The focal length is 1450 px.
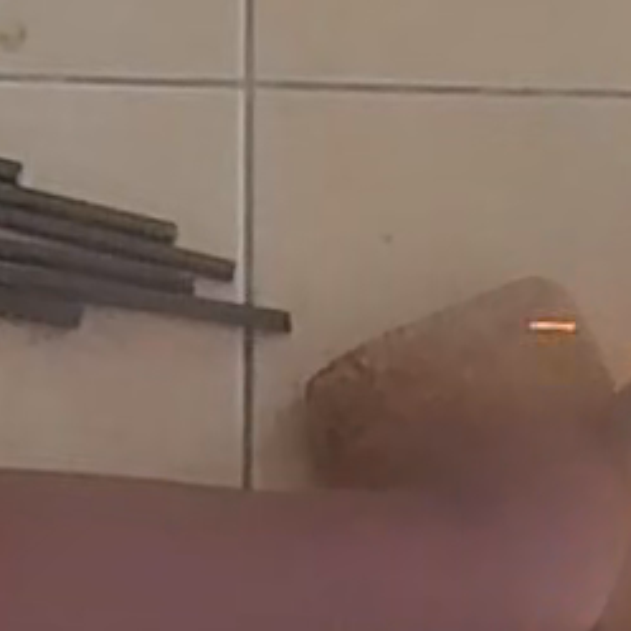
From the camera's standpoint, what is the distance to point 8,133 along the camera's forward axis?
553 mm

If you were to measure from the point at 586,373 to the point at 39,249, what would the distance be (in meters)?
0.206

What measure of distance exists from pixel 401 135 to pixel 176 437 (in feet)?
0.486

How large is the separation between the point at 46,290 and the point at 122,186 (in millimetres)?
50

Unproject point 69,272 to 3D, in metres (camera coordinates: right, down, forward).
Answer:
(-0.092, -0.016, 0.542)

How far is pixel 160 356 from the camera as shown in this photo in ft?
1.780

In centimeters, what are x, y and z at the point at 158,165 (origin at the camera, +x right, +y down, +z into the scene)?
(-6.0, -5.7, 55.9)

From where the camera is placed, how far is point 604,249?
0.554m

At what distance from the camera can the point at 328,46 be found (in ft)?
1.898

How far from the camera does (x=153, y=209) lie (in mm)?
553

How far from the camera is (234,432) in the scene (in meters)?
0.538

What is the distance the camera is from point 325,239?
559mm

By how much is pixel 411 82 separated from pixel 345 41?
0.100 ft

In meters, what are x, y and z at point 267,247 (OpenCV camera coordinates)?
(-0.018, -0.026, 0.556)

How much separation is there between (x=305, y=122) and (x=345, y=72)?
2.7cm

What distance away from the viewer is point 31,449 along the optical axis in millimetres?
532

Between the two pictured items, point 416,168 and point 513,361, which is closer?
point 513,361

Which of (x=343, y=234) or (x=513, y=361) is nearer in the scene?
(x=513, y=361)

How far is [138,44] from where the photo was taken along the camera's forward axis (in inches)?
22.47

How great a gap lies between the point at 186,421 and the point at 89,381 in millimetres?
39
